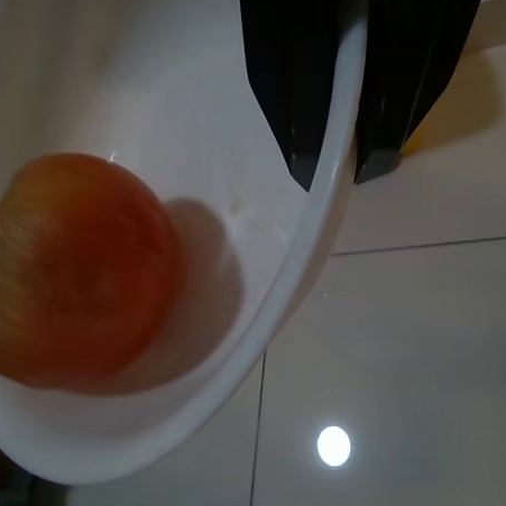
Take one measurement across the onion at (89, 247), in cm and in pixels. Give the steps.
Actual span ≈ 6.1 cm
Edges: (9, 378), (134, 175)
Span in pixels = sqrt((134 - 9)^2 + (378 - 175)^2) = 238 px
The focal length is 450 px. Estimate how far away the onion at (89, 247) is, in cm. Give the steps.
Distance from the camera = focal length * actual span / span in pixels = 450 * 6.1 / 238 = 11.5 cm
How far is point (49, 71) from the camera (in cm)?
16.7
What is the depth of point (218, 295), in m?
0.126
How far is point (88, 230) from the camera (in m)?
0.113
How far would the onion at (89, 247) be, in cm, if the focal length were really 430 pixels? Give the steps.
Distance from the camera = focal length * actual span / span in pixels = 430 * 6.1 / 238 = 11.0 cm
